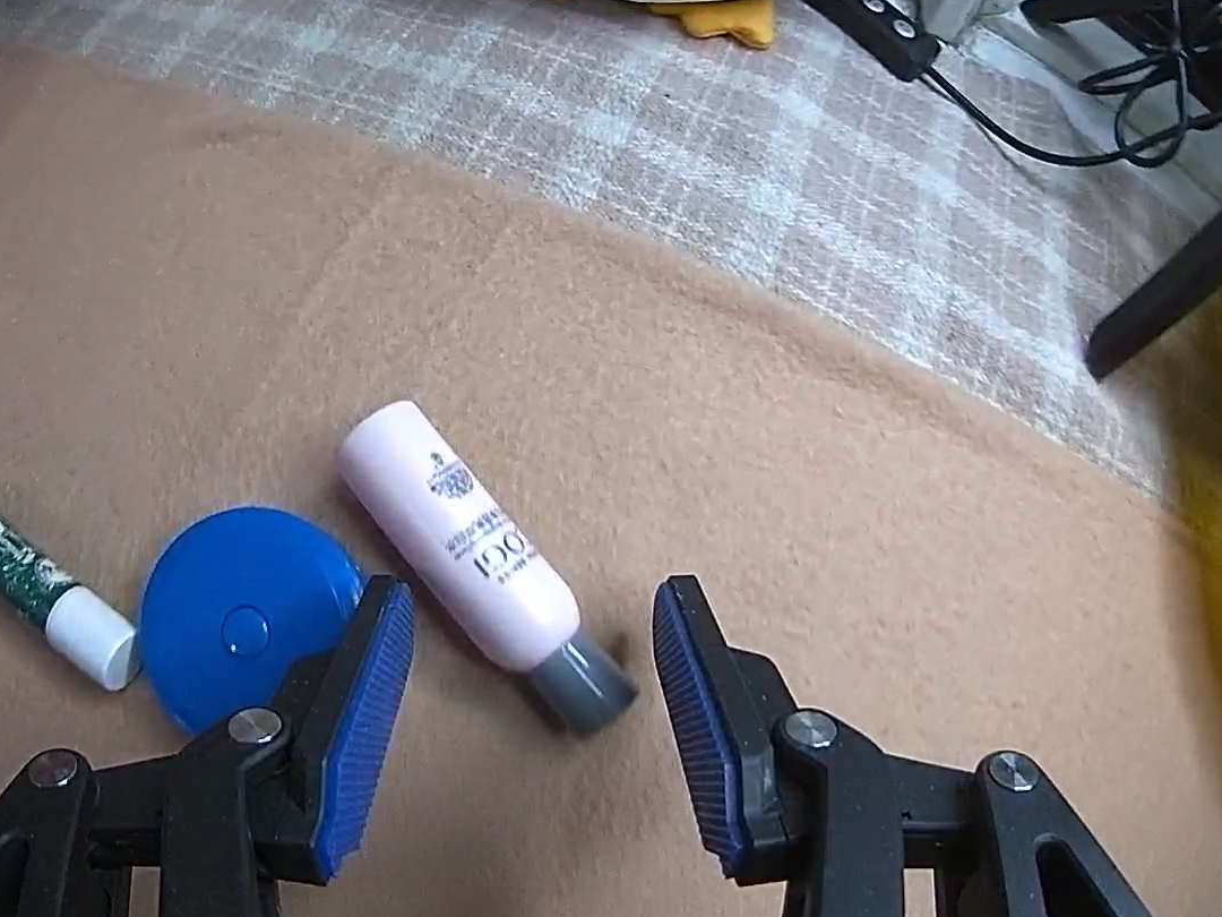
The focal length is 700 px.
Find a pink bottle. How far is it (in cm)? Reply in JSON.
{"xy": [465, 539], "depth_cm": 12.3}
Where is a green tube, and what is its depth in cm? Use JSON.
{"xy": [25, 579], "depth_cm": 12.1}
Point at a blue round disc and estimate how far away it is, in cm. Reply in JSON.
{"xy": [244, 619], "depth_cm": 12.2}
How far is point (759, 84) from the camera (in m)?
0.187
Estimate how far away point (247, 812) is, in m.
0.062
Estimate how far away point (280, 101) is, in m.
0.182
